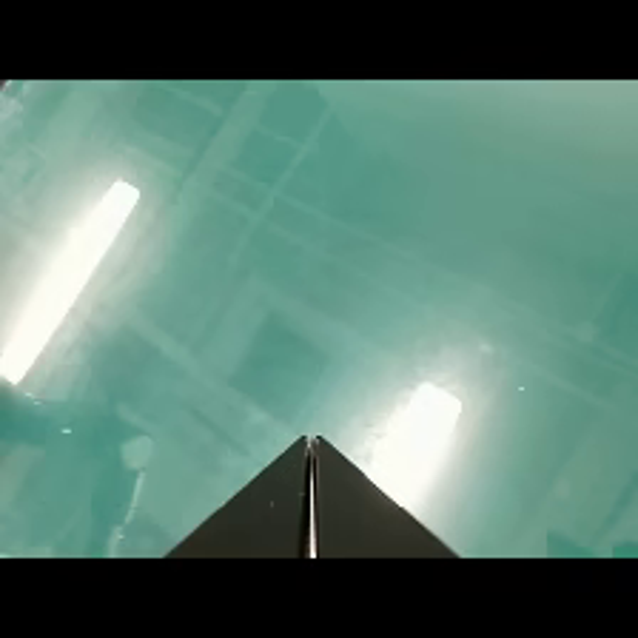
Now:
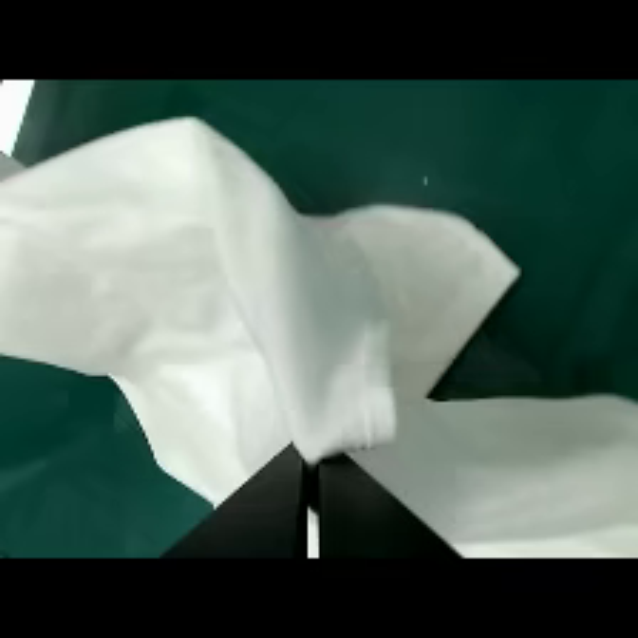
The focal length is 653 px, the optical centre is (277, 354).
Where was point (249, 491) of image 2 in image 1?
on the gripper
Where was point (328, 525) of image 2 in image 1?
on the gripper
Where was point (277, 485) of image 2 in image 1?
on the gripper
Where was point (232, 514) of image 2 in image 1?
on the gripper
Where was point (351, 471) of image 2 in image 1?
on the gripper
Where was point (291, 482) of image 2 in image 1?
on the gripper
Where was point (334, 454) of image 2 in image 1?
on the gripper
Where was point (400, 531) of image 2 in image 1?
on the gripper
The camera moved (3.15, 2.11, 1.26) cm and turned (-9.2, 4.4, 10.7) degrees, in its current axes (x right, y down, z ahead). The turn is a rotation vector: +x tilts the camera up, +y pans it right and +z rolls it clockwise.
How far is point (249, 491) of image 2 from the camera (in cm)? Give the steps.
Same point in image 1: it moves with the camera, so can't triangulate
Depth ≈ 13.1 cm
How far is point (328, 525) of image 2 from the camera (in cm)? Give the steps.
Same point in image 1: it moves with the camera, so can't triangulate
Depth ≈ 12.1 cm
